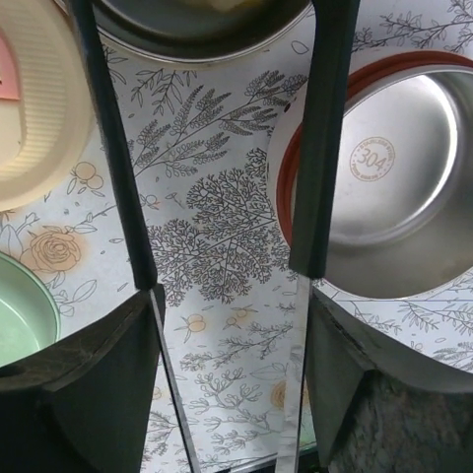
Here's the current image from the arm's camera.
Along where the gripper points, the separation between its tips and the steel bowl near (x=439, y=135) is 0.104 m.
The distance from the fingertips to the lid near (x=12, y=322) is 0.146 m.
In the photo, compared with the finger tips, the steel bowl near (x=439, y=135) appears higher.
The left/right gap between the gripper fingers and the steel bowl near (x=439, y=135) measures 0.109 m to the right.
